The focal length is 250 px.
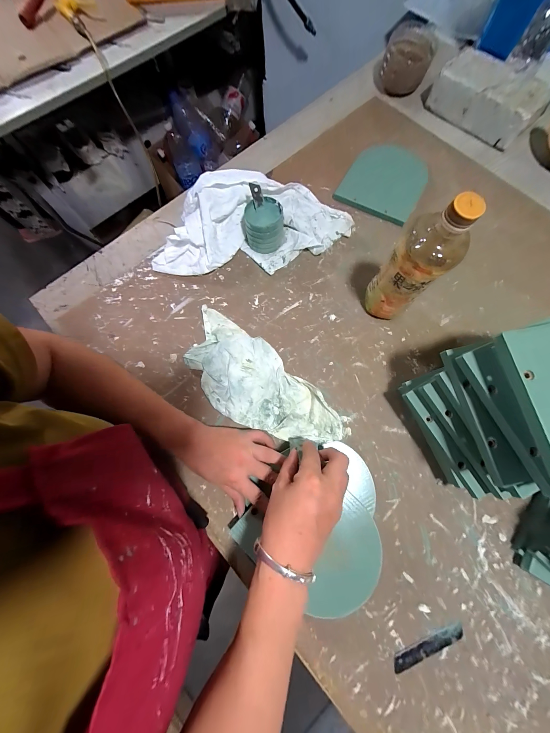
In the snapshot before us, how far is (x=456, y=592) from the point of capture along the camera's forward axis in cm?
32.6

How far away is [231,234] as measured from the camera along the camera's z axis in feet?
1.496

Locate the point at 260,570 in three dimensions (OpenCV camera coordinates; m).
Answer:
(-0.013, 0.189, 0.228)

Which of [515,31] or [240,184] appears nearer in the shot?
[240,184]

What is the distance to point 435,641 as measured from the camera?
0.312 metres

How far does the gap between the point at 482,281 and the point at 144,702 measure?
0.653 m

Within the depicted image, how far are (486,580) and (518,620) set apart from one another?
5.4 cm

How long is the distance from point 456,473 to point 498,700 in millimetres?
276

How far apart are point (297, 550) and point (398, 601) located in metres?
0.217

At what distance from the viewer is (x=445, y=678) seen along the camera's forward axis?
0.997 ft

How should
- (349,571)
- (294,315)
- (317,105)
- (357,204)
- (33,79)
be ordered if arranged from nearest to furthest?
(349,571), (294,315), (357,204), (317,105), (33,79)

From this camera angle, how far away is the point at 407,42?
1.737 feet

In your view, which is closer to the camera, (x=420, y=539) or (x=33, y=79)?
(x=420, y=539)

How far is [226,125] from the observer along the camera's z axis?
119.8 centimetres

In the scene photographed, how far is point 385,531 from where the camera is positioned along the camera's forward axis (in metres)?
0.346

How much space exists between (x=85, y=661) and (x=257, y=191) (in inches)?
21.45

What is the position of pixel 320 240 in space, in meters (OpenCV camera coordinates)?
(0.084, -0.235, 0.458)

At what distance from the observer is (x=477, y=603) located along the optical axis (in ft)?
1.059

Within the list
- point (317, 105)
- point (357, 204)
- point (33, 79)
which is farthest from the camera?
point (33, 79)

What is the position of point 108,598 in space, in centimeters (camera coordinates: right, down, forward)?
(-11.2, 15.6, 16.5)

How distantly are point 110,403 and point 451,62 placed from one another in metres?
0.886

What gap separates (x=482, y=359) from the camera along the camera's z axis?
9.85 inches

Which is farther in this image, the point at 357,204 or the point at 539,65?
the point at 539,65
